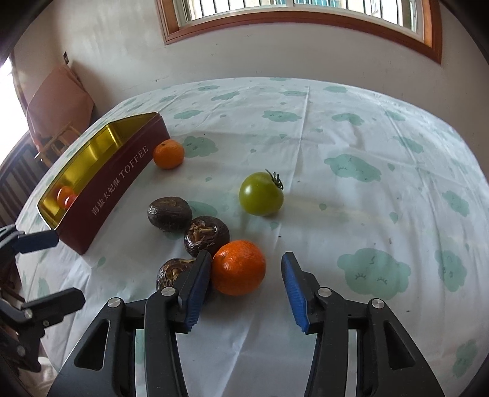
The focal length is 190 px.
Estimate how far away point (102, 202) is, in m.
0.182
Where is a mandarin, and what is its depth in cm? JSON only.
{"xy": [238, 265], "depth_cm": 10.2}
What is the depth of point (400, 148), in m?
0.207
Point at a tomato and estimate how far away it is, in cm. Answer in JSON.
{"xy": [260, 192], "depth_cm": 14.5}
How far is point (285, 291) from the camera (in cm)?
12.3
